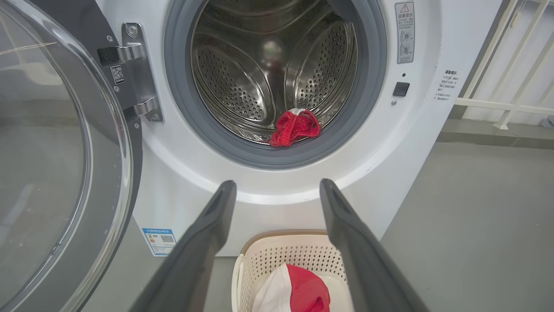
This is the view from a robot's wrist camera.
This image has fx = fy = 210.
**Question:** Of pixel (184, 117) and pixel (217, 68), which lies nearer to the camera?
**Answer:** Pixel (184, 117) is nearer.

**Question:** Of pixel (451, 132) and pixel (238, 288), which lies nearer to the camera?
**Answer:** Pixel (238, 288) is nearer.

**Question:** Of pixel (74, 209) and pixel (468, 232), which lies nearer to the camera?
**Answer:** Pixel (74, 209) is nearer.

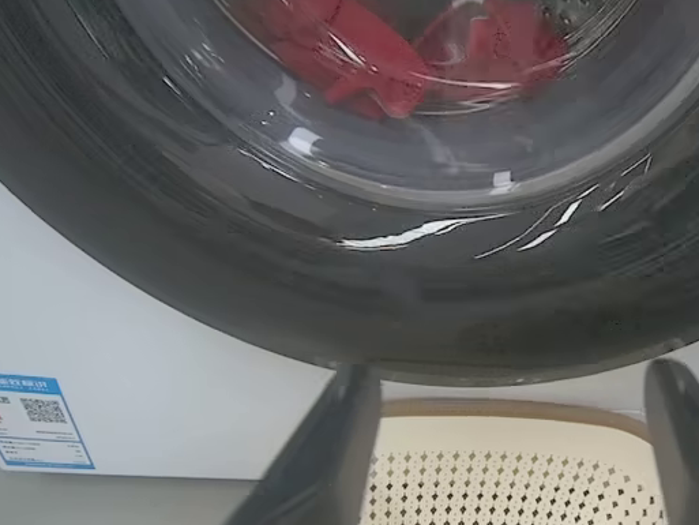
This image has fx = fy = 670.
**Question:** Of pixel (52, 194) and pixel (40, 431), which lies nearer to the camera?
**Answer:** Pixel (52, 194) is nearer.

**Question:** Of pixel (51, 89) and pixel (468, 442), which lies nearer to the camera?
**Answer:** Pixel (51, 89) is nearer.

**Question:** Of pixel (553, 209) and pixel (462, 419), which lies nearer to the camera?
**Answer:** Pixel (553, 209) is nearer.

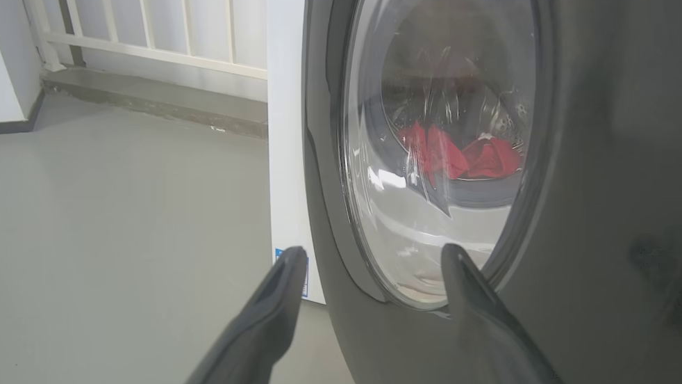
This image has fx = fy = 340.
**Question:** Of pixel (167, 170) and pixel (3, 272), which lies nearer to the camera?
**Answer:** Pixel (3, 272) is nearer.

